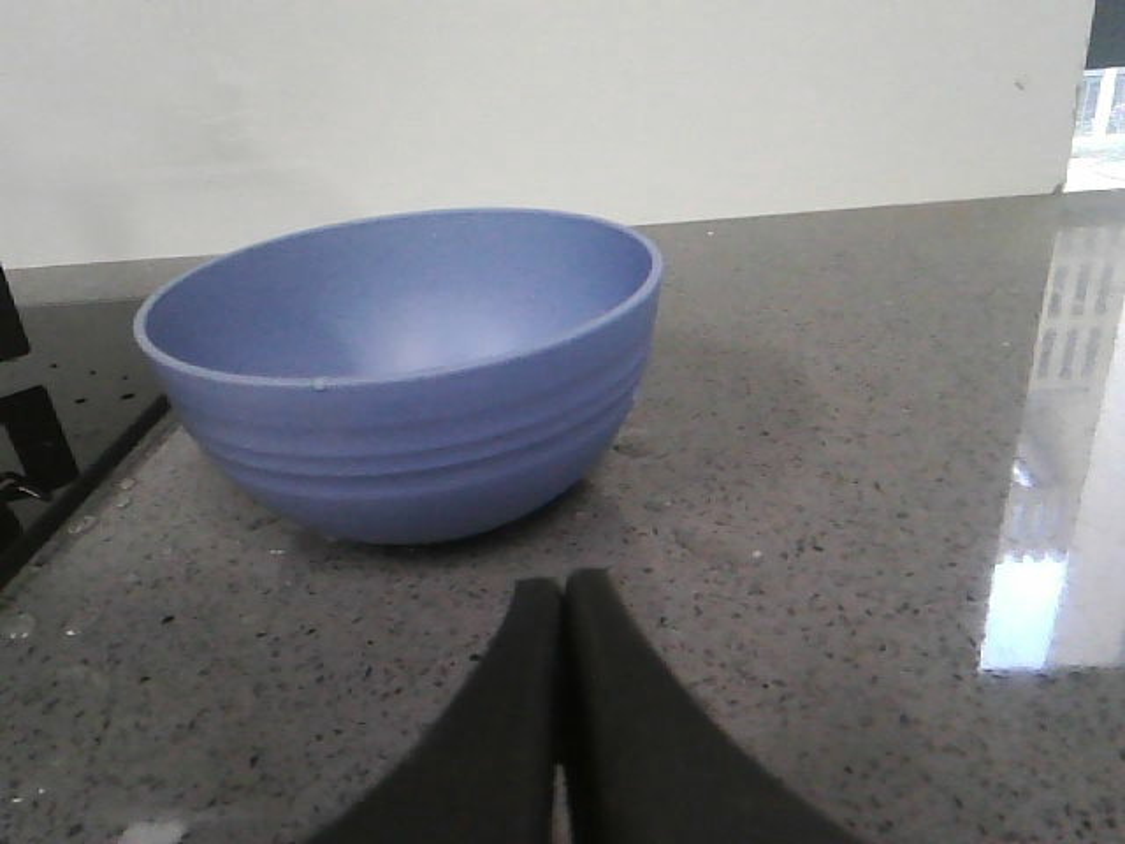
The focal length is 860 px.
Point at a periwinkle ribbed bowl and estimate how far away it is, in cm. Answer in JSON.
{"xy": [408, 377], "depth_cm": 18.9}
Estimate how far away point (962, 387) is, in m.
0.324
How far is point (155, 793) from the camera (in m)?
0.185
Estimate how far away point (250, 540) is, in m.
0.269
